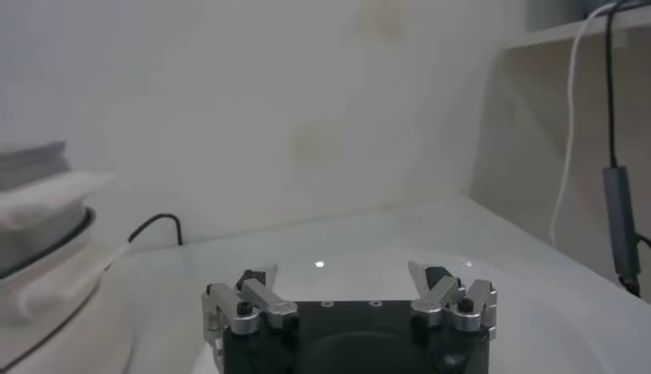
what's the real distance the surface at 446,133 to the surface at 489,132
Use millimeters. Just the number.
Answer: 88
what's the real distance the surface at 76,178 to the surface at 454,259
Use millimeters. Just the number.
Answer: 385
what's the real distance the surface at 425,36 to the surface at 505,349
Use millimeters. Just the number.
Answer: 478
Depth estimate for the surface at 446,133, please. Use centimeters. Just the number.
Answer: 60.7
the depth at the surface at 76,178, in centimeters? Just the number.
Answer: 25.5
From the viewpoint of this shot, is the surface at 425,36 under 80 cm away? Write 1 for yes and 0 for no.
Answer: 1
